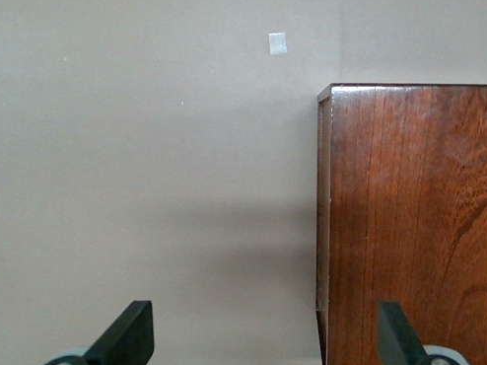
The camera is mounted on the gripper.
> If the gripper were to line up with the dark-brown wooden box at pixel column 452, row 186, would it shift left or right? Answer in JSON.
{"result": "right"}
> the depth at the dark-brown wooden box? Report lengths in inches. Answer in JSON.
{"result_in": 14.7}
> Which one, up or down in the camera frame, makes the tool point straight at the dark-brown wooden box? Answer in JSON.
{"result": "up"}
